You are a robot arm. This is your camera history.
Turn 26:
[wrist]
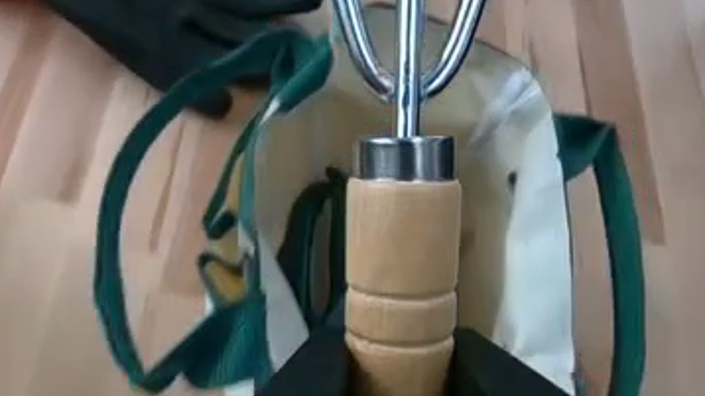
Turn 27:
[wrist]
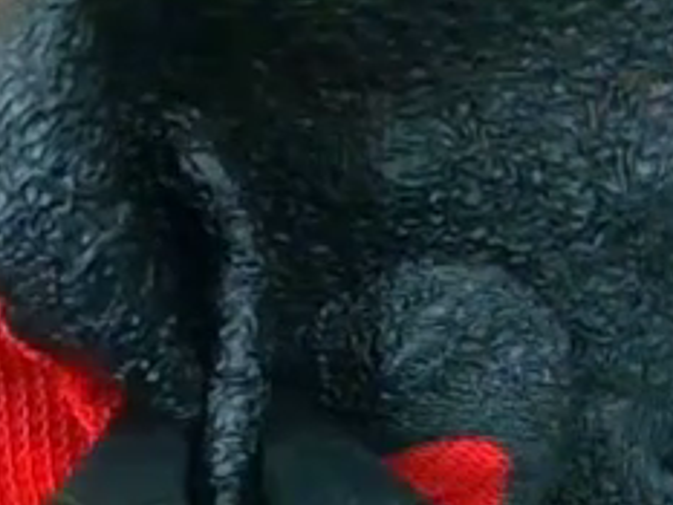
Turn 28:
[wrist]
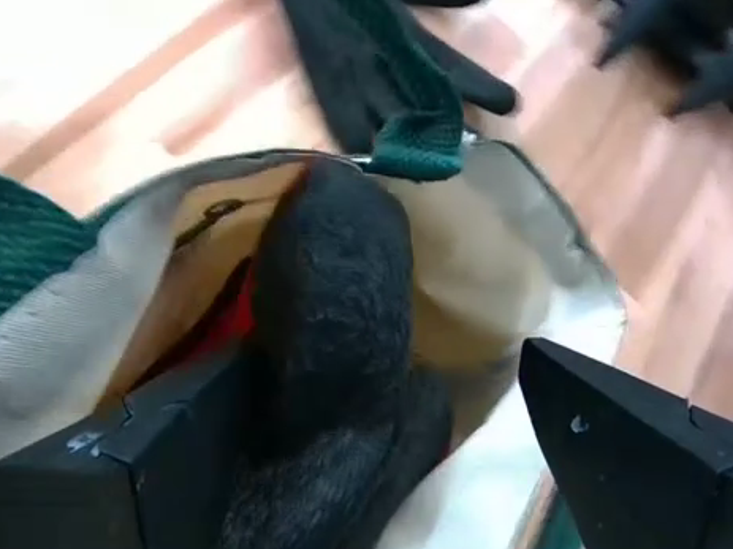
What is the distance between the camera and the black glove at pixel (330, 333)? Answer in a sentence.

It's 10.2 centimetres away.

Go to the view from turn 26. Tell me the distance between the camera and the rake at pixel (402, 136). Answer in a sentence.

I'd say 9.4 centimetres.

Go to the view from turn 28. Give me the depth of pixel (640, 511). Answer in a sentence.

The camera is 7.1 centimetres from pixel (640, 511).

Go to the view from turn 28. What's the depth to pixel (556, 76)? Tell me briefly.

About 37.6 centimetres.

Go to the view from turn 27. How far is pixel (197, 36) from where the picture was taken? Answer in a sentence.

It's roughly 9.3 centimetres from the lens.

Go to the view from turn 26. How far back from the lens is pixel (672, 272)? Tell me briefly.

Roughly 40.7 centimetres from the viewpoint.

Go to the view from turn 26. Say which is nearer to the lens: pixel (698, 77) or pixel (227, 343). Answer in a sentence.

Pixel (227, 343) is closest.

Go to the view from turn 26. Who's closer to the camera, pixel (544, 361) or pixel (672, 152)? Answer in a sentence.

It looks like pixel (544, 361) is nearer.

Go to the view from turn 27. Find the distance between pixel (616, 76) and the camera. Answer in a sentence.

The camera is 10.8 centimetres from pixel (616, 76).

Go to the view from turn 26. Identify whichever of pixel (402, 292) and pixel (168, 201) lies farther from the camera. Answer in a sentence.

Pixel (168, 201) is more distant.

